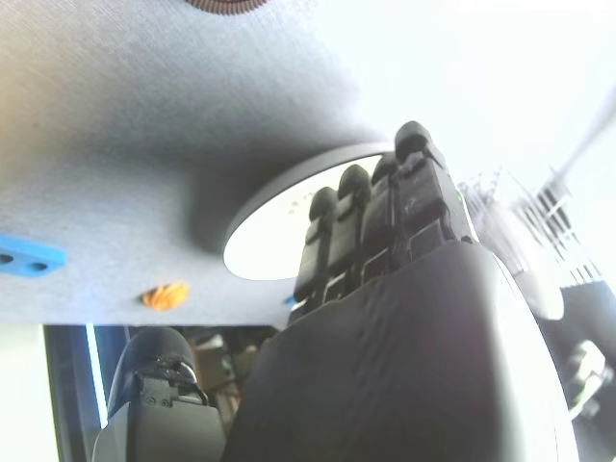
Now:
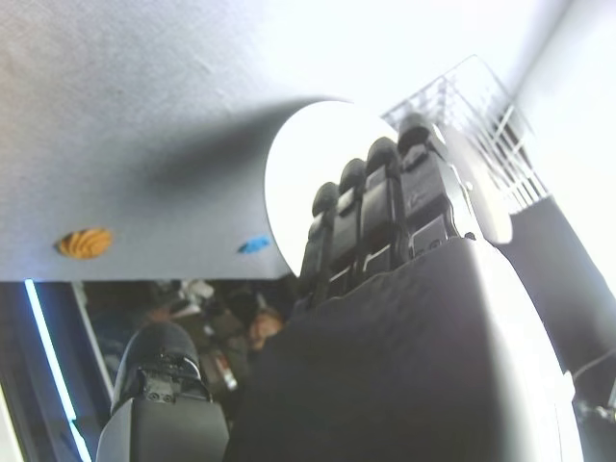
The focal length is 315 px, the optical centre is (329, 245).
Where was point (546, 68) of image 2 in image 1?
[596, 154]
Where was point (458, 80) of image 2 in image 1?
[513, 165]
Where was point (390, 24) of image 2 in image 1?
[462, 129]
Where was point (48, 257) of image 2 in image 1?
[132, 307]
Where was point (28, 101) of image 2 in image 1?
[167, 193]
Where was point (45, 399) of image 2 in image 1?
[89, 435]
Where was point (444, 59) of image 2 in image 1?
[503, 150]
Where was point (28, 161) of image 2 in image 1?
[149, 235]
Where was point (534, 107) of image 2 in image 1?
[583, 186]
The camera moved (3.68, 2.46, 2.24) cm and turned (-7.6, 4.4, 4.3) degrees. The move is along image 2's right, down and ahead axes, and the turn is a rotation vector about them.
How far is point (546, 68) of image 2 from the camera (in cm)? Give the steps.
Match in image 1: (596, 154)
Lens distortion: small
With the camera's turn undone = (596, 154) rotated by (7.6, -4.4, -4.3) degrees = (560, 95)
Shift in y = 95 − 68 = 27 px
Pixels from centre = 95 − 245 = -150 px
Depth = (focal length × move down − pixels from centre × move ahead) / shift = (315 × 2.46 − (-150) × 2.24) / 27 = (774.9 − (-336)) / 27 = 1110.9 / 27 = 41.1 cm
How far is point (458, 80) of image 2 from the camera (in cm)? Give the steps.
Match in image 1: (513, 165)
Lens distortion: small
With the camera's turn undone = (513, 165) rotated by (7.6, -4.4, -4.3) degrees = (481, 110)
Shift in y = 110 − 80 = 30 px
Pixels from centre = 110 − 245 = -135 px
Depth = (focal length × move down − pixels from centre × move ahead) / shift = (315 × 2.46 − (-135) × 2.24) / 30 = (774.9 − (-302.4)) / 30 = 1077.3 / 30 = 35.9 cm
